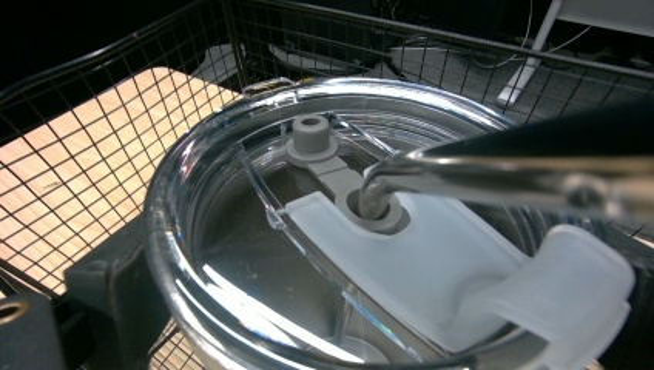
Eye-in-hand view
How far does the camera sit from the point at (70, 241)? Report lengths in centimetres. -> around 29.6 cm
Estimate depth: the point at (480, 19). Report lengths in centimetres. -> around 146.0 cm
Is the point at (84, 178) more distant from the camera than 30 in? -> no
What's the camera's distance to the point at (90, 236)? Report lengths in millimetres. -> around 307 mm
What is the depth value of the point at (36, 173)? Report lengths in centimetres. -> around 34.9 cm
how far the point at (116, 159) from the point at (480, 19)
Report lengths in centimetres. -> around 157.8 cm
